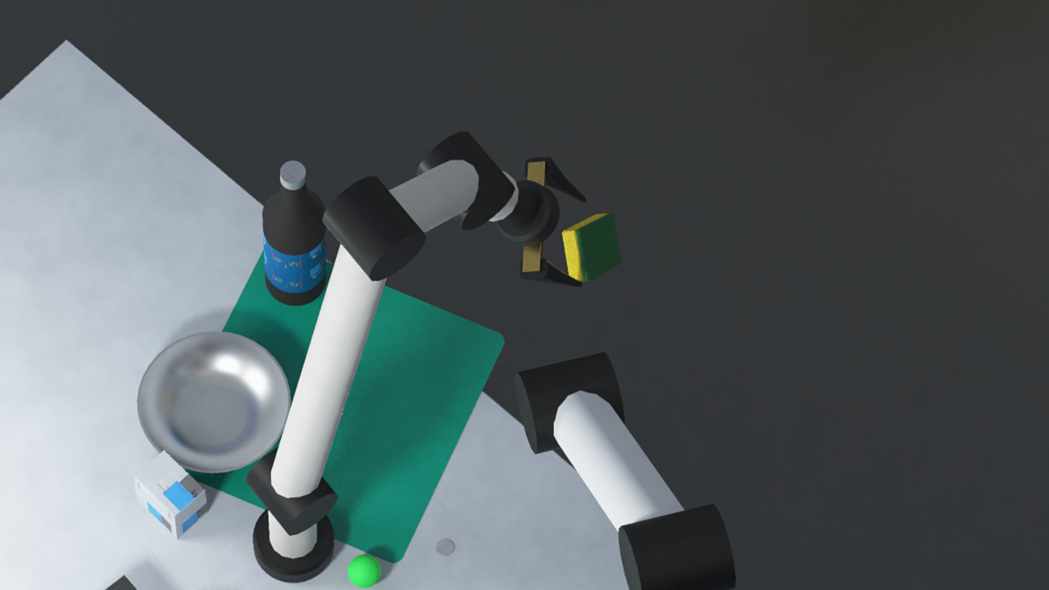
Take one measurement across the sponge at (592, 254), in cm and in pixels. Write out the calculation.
Physical size ≈ 6.8 cm
Edge pixels: (587, 219), (596, 276)
Size in pixels = sqrt((596 - 587)^2 + (276 - 219)^2) = 58 px
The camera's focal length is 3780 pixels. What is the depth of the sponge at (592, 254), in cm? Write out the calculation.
Distance from the camera = focal length * physical size / size in pixels = 3780 * 6.8 / 58 = 443.2 cm
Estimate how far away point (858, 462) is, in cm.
543.9
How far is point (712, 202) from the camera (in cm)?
559.8
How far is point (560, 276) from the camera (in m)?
4.312
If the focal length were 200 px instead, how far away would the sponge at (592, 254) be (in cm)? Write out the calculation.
Distance from the camera = focal length * physical size / size in pixels = 200 * 6.8 / 58 = 23.4 cm
